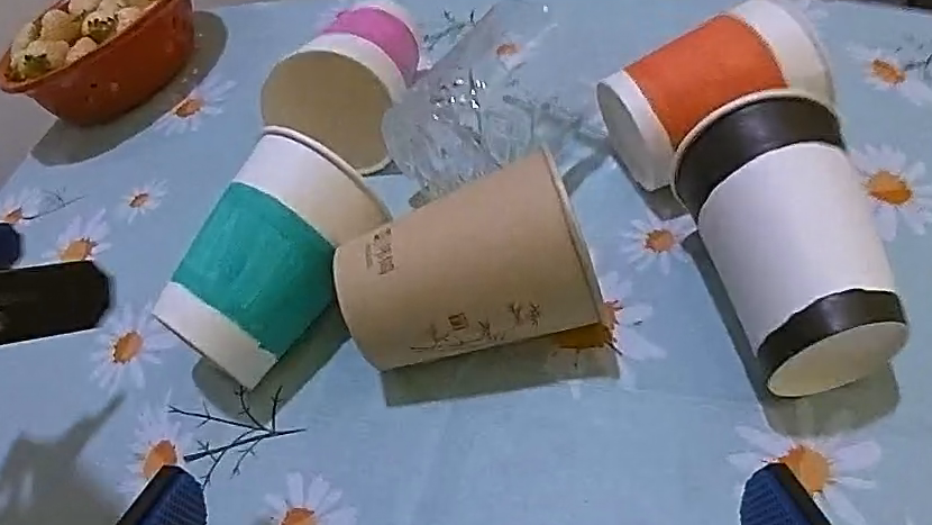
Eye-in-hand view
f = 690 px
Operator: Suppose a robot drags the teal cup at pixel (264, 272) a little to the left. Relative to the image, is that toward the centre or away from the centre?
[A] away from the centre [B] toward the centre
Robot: [A]
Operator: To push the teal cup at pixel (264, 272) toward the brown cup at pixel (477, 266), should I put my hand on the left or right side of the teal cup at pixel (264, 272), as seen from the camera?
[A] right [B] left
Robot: [B]
